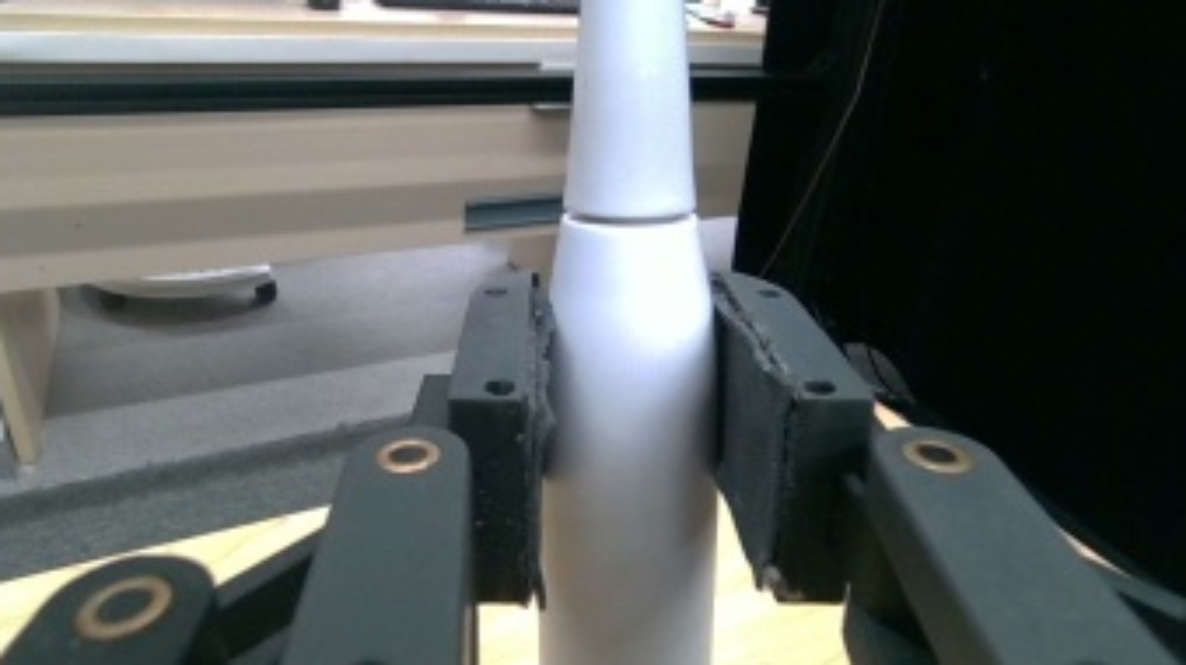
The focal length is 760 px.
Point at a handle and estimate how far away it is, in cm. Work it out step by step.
Pixel: (627, 453)
Endpoints: (552, 292), (709, 296)
Size in pixels = √((709 - 552)² + (296 - 292)²) = 157 px
True size ≈ 2.1 cm
Depth = focal length × true size / size in pixels = 760 × 2.1 / 157 = 10.2 cm
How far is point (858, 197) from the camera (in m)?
1.332
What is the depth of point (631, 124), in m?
0.093
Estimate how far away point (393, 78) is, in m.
0.962
